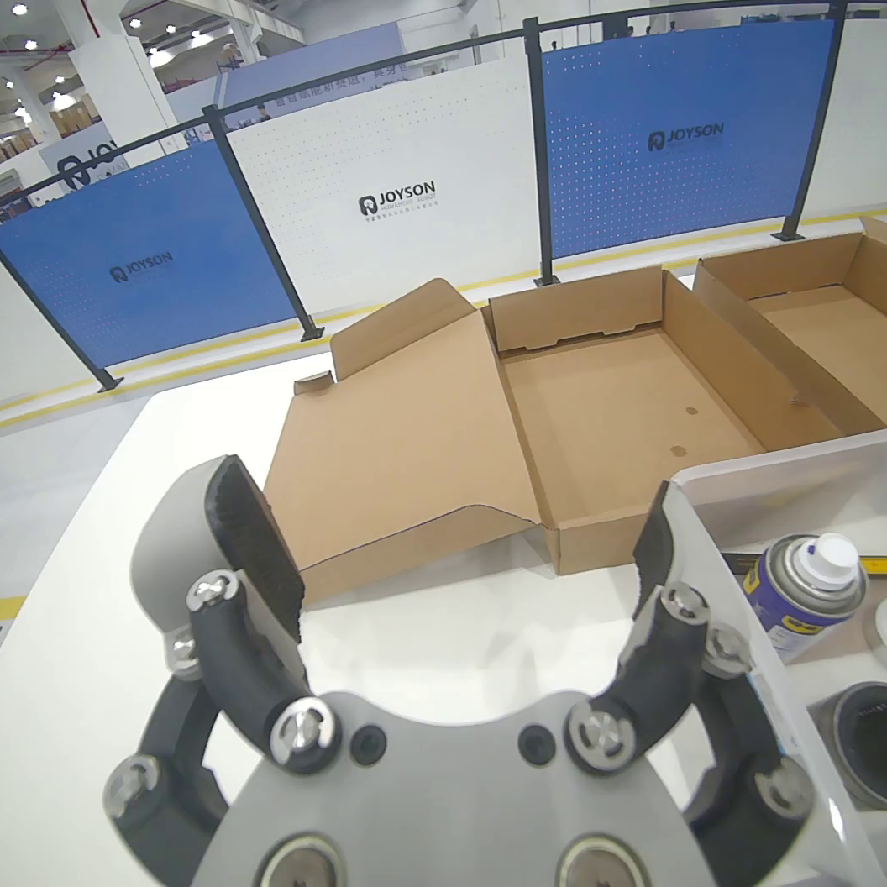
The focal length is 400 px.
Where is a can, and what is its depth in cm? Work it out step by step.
Location: (805, 583)
Endpoints: (780, 539), (831, 625)
Span in pixels = sqrt((831 - 780)^2 + (625 - 539)^2) = 100 px
Actual span ≈ 4.4 cm
Depth = focal length * actual span / span in pixels = 400 * 4.4 / 100 = 17.6 cm
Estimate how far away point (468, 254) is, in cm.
229.8
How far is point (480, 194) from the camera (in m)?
2.074
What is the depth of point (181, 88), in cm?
213.3
